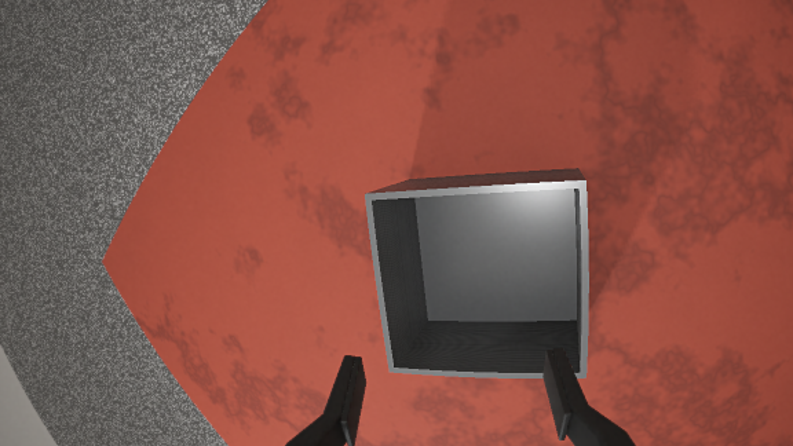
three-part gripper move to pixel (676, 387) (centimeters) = right by 18, then down by 13, then forward by 10
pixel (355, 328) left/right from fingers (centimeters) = left by 8
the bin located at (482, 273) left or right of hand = right
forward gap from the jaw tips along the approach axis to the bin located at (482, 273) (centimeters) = 16
